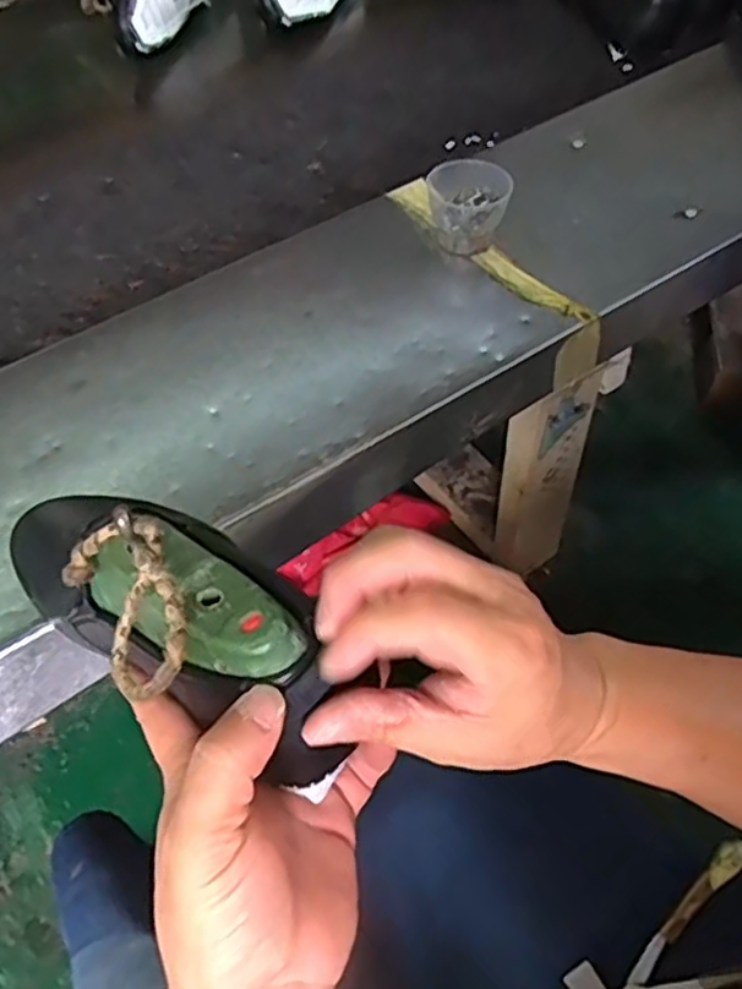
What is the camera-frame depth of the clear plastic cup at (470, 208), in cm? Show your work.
Opposite edges: (468, 158), (468, 257)
Actual span across the view ≈ 7.5 cm
Span in pixels = 257 - 158 = 99 px
Focal length ≈ 790 px
Depth = focal length · actual span / span in pixels = 790 · 7.5 / 99 = 59.8 cm
